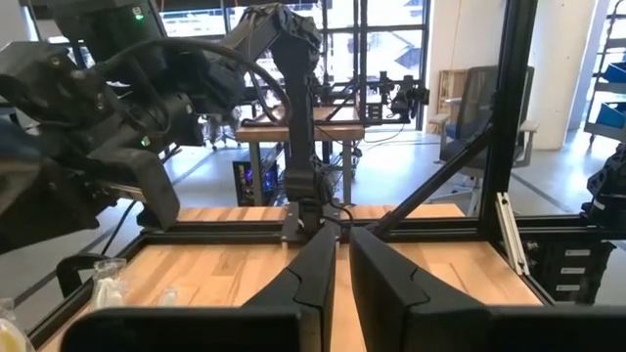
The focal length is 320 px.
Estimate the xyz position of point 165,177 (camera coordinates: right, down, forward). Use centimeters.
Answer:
(-9.6, -0.1, 20.3)

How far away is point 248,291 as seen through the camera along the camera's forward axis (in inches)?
20.76

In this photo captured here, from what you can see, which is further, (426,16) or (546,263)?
(426,16)

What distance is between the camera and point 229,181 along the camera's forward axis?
10.778 feet

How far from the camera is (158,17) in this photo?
0.883 ft

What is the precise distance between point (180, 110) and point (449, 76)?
168.54 inches

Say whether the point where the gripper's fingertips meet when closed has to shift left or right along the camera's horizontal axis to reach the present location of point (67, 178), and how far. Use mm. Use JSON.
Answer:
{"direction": "left", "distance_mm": 168}

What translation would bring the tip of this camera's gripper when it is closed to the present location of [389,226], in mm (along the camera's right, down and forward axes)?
(142, 77, 535)

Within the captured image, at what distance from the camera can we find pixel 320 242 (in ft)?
0.295

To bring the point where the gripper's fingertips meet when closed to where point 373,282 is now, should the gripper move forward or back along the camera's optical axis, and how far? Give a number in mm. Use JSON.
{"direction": "back", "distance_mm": 33}

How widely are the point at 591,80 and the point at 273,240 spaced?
4.597 m

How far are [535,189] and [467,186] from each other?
70.7cm

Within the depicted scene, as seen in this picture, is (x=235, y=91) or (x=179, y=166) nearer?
(x=235, y=91)

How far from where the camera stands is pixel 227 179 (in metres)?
3.355

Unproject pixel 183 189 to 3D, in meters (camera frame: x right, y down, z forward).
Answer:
(-1.319, 0.102, 3.169)

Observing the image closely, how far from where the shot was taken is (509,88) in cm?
53.2

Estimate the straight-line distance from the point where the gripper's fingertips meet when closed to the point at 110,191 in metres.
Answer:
0.174

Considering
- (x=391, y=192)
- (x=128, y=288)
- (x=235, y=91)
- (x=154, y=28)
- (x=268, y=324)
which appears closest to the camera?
(x=268, y=324)

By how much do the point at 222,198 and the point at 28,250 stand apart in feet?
4.790

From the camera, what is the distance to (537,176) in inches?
123.07

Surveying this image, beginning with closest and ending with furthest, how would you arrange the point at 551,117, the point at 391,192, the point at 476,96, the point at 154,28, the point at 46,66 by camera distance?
the point at 46,66 < the point at 154,28 < the point at 476,96 < the point at 391,192 < the point at 551,117

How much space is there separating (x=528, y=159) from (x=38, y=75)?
2.713 m

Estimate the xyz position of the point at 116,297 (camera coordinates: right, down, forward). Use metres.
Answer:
(-0.164, 0.098, 0.260)

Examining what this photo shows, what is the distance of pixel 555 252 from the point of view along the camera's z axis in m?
0.623

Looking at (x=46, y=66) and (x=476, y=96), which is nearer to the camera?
(x=46, y=66)

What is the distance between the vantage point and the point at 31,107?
0.197m

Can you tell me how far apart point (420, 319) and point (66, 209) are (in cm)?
23.9
